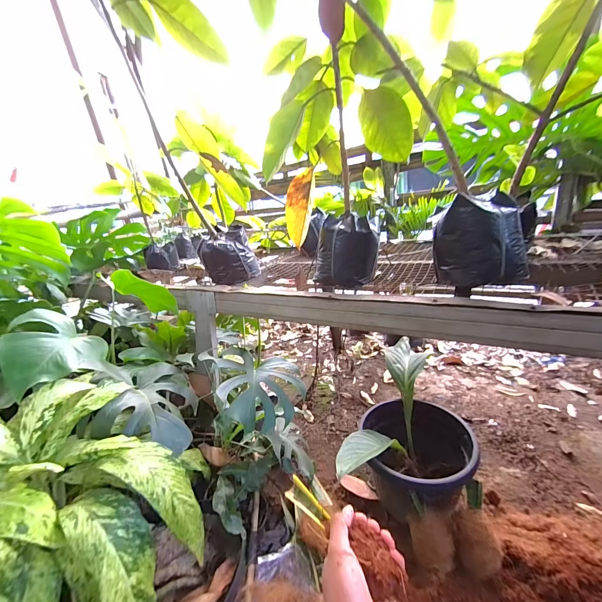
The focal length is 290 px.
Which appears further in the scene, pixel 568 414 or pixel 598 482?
pixel 568 414

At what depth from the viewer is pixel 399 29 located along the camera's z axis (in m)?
0.806

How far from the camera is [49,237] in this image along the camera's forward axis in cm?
120.7

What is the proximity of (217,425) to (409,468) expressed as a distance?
62.0cm

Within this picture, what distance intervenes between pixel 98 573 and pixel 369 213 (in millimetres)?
1861

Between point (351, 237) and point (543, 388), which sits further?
point (543, 388)

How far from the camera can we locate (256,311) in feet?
2.966

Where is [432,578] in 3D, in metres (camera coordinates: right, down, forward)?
(0.317, 0.670, 0.706)

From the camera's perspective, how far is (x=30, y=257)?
47.32 inches

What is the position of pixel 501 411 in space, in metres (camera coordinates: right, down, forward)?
(0.881, 0.484, 1.282)

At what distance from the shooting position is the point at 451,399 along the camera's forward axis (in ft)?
4.486

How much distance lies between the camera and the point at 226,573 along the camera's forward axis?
66.0 centimetres

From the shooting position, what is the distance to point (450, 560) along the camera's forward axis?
2.400 feet

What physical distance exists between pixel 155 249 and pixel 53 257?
15.53 inches

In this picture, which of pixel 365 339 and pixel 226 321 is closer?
pixel 226 321

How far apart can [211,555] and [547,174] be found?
1976mm

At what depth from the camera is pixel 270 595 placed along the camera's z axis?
68.2 centimetres

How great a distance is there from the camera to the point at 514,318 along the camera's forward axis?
555mm

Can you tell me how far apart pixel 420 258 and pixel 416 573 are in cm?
88.8

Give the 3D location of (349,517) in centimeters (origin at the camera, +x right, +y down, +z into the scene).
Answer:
(5.9, 26.6, 35.8)

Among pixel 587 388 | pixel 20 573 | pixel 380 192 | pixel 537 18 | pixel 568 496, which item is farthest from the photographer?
pixel 380 192

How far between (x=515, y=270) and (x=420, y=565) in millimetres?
761

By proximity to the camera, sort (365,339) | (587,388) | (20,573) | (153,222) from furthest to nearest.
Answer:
1. (153,222)
2. (365,339)
3. (587,388)
4. (20,573)
